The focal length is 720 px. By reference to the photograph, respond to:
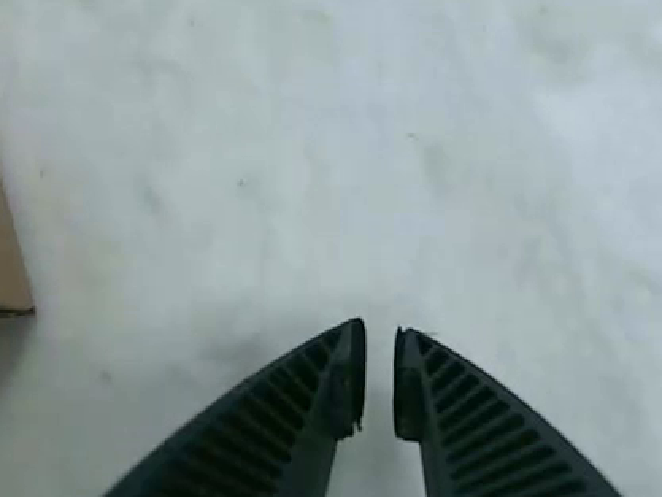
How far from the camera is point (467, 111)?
179mm

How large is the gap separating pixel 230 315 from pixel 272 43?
0.068 metres

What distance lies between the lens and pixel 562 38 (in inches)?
7.17

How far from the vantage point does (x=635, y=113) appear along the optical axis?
0.585 ft

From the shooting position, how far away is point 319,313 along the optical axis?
17.5 centimetres

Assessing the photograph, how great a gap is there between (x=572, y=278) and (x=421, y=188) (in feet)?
0.143

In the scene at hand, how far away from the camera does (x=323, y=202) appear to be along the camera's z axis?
179 mm

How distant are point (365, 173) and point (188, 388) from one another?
0.066 meters

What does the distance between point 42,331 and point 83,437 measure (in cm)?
2.7

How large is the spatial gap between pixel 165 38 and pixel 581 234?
115 millimetres

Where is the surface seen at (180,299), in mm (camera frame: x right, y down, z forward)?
(-36, 12, 177)

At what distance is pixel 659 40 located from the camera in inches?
7.09

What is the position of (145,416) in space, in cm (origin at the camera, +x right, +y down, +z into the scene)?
(-4.3, 3.9, 17.2)

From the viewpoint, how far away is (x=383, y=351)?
17.2 cm

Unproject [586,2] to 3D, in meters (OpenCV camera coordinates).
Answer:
(0.066, -0.064, 0.182)

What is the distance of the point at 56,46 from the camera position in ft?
0.605

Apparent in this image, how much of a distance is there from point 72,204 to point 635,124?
14.2cm

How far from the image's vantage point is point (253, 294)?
17.7cm
